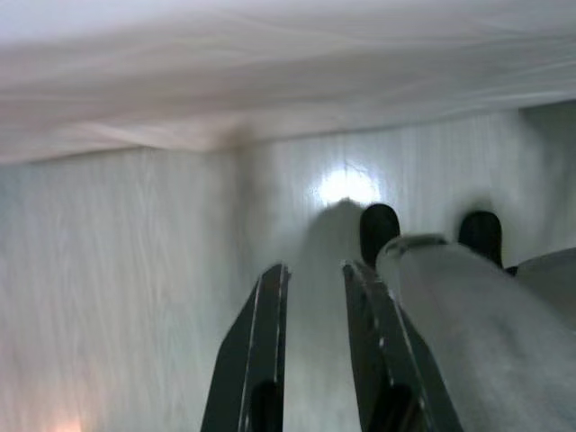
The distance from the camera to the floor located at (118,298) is 0.687 m.
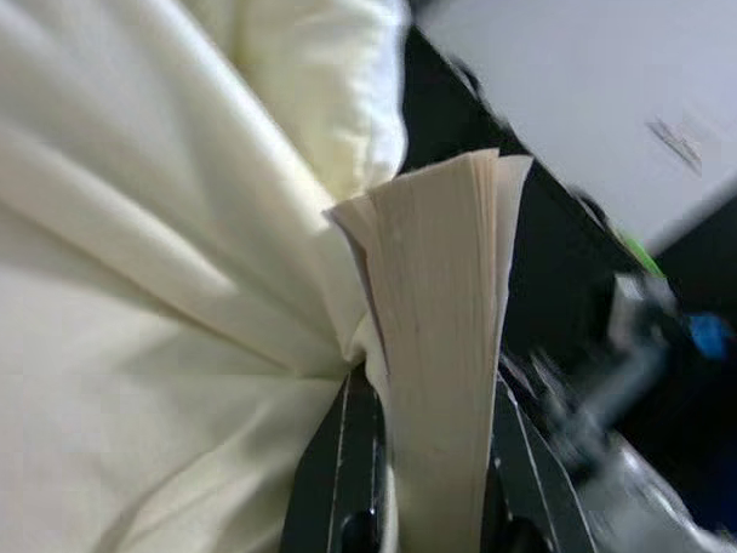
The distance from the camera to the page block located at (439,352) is 0.074 m.
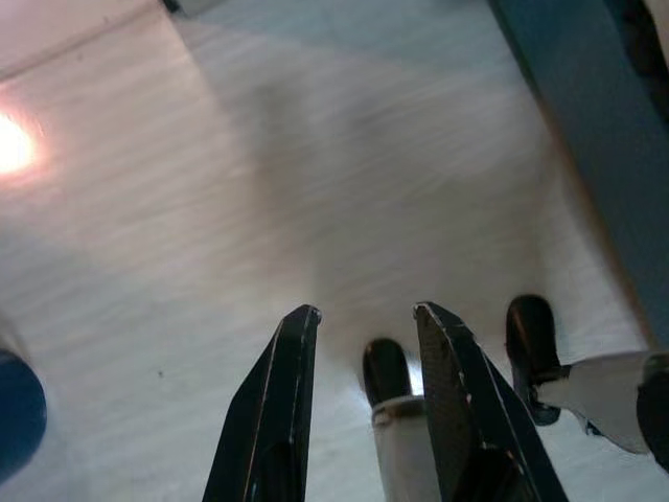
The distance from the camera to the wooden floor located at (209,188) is 0.677 m.
